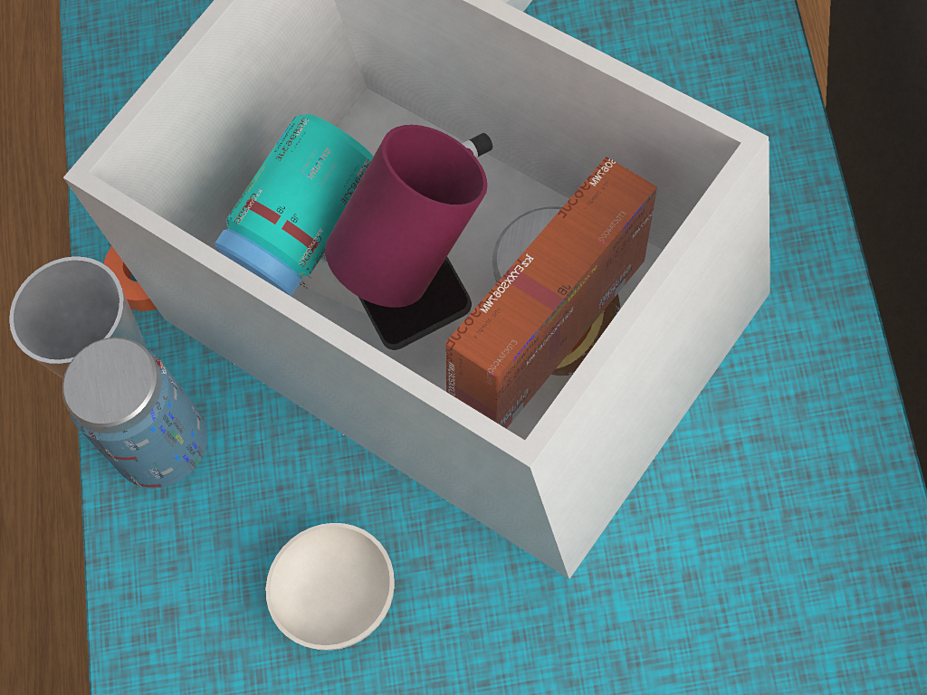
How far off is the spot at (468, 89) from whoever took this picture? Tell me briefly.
4.3 ft or so.
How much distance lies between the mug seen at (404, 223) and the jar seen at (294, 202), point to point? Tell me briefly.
roughly 0.3 ft
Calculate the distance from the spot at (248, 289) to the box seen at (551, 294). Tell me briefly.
About 0.6 ft.
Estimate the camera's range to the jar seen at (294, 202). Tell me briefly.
That's 4.0 ft.
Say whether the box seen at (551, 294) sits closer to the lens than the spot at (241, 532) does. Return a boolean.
true
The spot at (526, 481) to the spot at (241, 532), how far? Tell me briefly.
Roughly 1.0 ft in a straight line.
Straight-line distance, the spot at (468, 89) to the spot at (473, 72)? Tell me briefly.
Approximately 0.1 ft.
